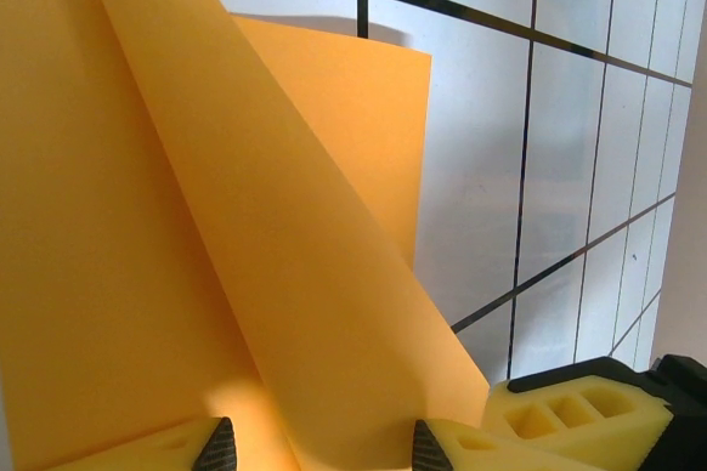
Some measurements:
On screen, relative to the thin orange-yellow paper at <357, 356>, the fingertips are lower.
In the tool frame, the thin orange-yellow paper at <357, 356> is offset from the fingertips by 0.6 cm to the right, 1.9 cm up and 0.2 cm forward.
